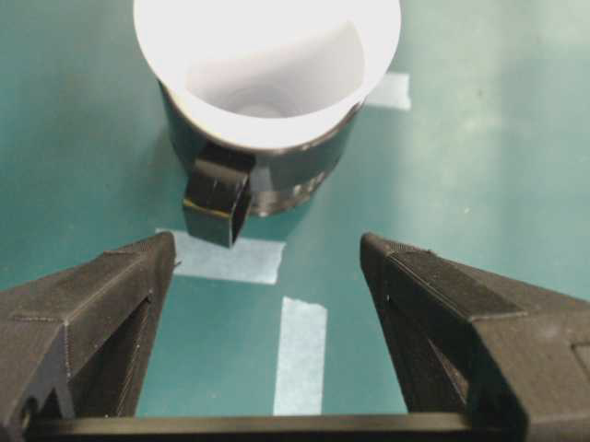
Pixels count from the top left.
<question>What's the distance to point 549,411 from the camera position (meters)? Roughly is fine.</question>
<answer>roughly 0.07 m</answer>
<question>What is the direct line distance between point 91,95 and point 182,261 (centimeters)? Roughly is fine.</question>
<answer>roughly 9 cm</answer>
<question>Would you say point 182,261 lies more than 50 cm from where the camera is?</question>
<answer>no</answer>
